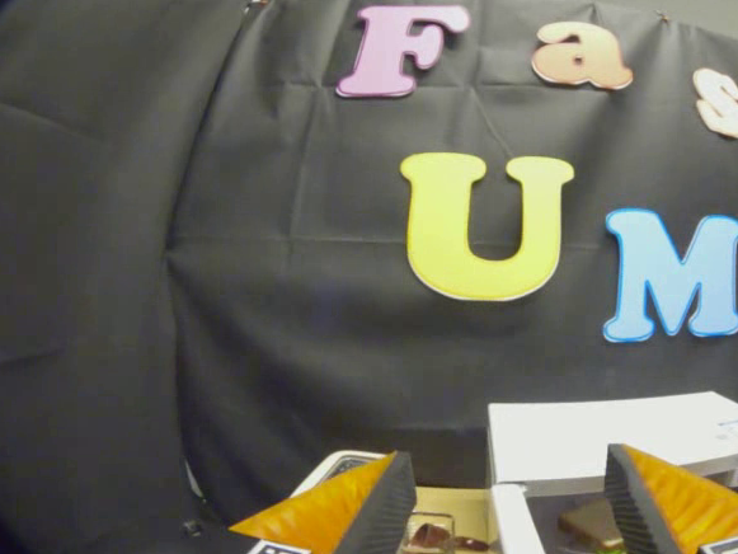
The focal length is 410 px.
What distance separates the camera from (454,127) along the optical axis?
2.607ft

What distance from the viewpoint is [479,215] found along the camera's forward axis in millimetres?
770

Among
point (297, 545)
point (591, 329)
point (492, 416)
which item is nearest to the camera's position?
point (297, 545)

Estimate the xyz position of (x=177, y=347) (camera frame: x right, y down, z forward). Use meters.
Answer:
(-0.433, 0.166, 0.810)

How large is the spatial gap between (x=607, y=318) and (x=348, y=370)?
0.53 meters

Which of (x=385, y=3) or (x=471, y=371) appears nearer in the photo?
(x=471, y=371)

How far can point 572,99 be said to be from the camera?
2.459 feet

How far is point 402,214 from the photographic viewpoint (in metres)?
0.79

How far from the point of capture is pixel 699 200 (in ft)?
2.21

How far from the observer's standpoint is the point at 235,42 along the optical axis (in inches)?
34.15

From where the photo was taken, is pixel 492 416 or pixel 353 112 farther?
pixel 353 112

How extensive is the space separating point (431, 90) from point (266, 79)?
16.11 inches

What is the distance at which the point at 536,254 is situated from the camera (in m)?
0.73

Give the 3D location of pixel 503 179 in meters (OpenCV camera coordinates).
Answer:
(0.264, -0.226, 0.768)

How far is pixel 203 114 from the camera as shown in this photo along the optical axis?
85.1 centimetres

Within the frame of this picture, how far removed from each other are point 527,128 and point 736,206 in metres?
0.56

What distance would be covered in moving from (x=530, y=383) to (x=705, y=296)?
1.487 ft
